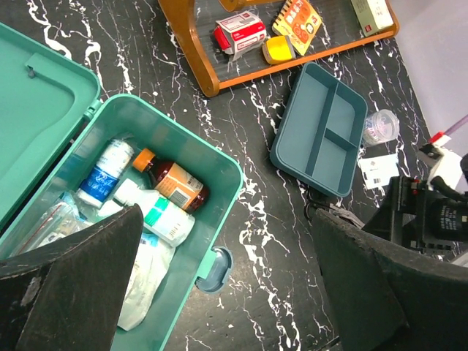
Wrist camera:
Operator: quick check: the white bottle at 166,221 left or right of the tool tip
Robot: left
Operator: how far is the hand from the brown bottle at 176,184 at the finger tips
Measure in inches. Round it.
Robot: 8
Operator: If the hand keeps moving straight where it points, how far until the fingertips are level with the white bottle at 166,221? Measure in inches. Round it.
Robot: 4
